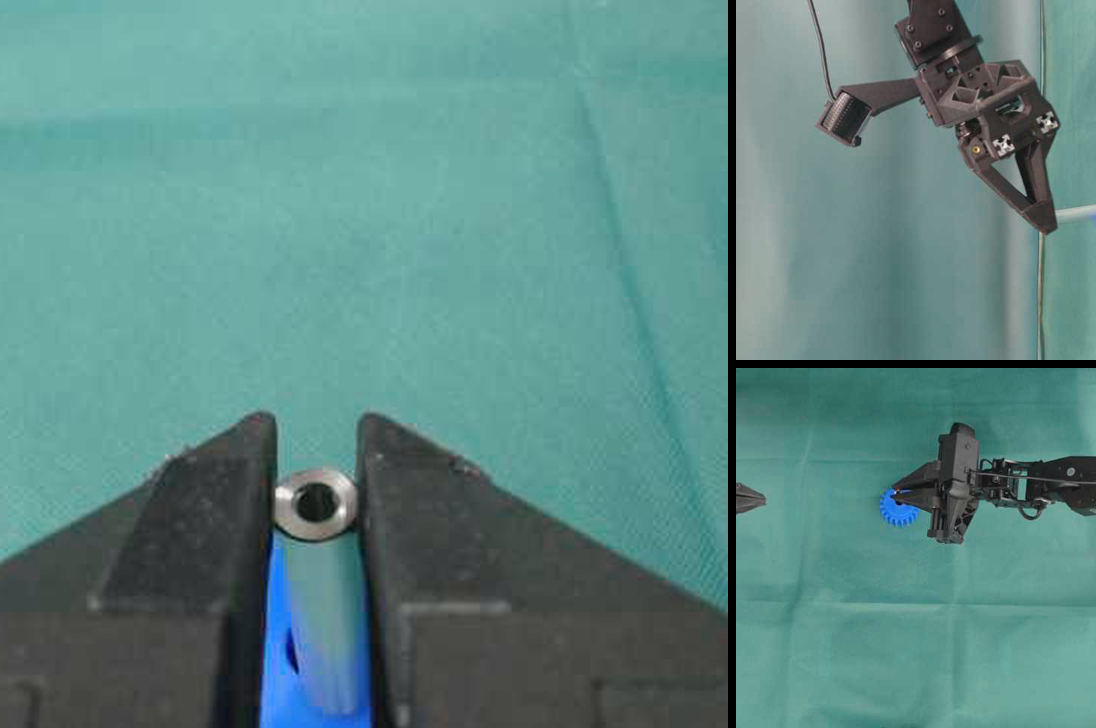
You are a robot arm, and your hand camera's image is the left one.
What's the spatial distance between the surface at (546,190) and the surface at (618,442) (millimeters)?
70 millimeters
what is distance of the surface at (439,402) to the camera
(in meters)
0.277 meters
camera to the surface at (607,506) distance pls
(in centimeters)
26.5 centimeters
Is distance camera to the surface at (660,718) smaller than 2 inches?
no
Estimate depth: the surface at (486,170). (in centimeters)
31.3 centimeters
